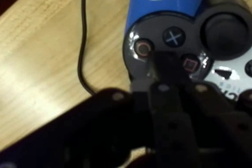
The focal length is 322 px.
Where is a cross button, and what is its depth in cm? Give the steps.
Pixel: (174, 36)
Endpoints: (163, 39), (184, 35)
Span in pixels = sqrt((184 - 163)^2 + (39 - 35)^2) = 21 px
Real span ≈ 1.1 cm
Depth = focal length * real span / span in pixels = 322 * 1.1 / 21 = 16.9 cm
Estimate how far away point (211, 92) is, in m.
0.125
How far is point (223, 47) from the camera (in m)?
0.154
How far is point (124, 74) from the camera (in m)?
0.227
